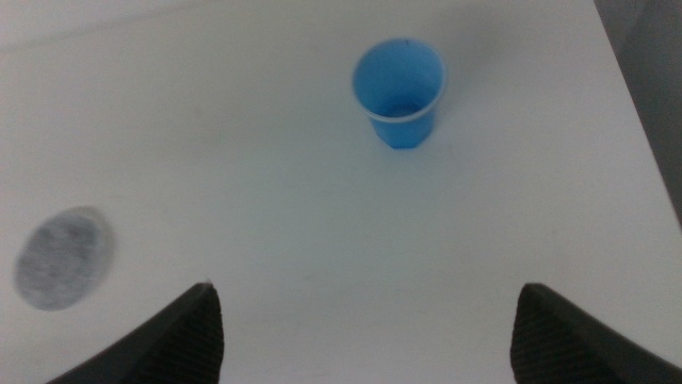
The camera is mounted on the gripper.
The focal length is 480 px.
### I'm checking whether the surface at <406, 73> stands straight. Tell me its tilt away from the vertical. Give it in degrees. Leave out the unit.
7

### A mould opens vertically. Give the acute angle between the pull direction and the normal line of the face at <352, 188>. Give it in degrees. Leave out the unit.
0

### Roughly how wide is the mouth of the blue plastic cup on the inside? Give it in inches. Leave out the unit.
2.5

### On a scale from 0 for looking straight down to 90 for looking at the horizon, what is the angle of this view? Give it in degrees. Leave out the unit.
24

